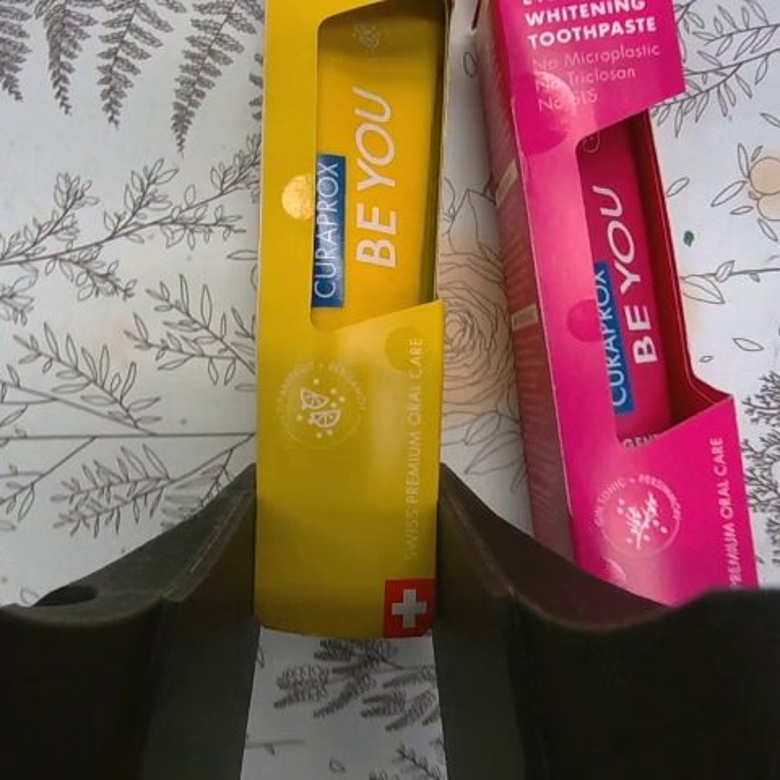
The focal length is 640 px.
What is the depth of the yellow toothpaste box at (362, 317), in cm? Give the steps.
Actual span ≈ 3.4 cm
Edge pixels: (258, 316), (442, 319)
Apparent span = √((442 − 258)² + (319 − 316)²) = 184 px
Depth = focal length × actual span ÷ apparent span = 640 × 3.4 ÷ 184 = 11.8 cm
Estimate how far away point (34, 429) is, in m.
0.160
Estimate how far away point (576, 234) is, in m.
0.125
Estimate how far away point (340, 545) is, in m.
0.119
